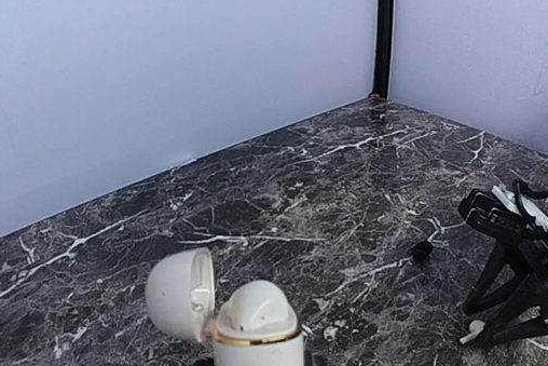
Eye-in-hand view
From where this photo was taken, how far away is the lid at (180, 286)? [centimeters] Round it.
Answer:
8 centimeters
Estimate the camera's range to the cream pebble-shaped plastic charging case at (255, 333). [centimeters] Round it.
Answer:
8 centimeters
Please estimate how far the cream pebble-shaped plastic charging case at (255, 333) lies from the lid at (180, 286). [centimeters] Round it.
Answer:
2 centimeters
